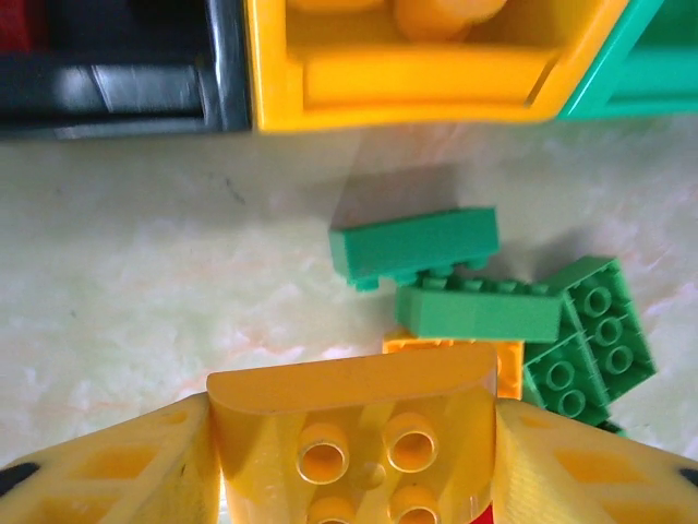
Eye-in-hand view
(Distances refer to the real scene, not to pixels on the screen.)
Prompt: Tell me how far it is between the spot at pixel (24,132) and the spot at pixel (552,338). Tell me briefly.
Response: Straight line: 208 millimeters.

Prompt: Please give distance of the yellow lego at (354,420) from the black bin at (121,92). Tell me briefly.
Response: About 119 millimeters.

Prompt: Compared to the yellow lego at (354,420), how much farther from the lens is the yellow bin at (425,87)? Tell me briefly.
Response: Around 71 millimeters, I think.

Prompt: How much farther than the black bin at (121,92) is the spot at pixel (513,73) from the camera? Tell me briefly.
Response: It's 24 millimeters deeper.

Prompt: How much greater is the camera distance to the spot at pixel (89,221) than to the spot at pixel (205,79)? Tell me briefly.
Response: The spot at pixel (89,221) is farther by 37 millimeters.

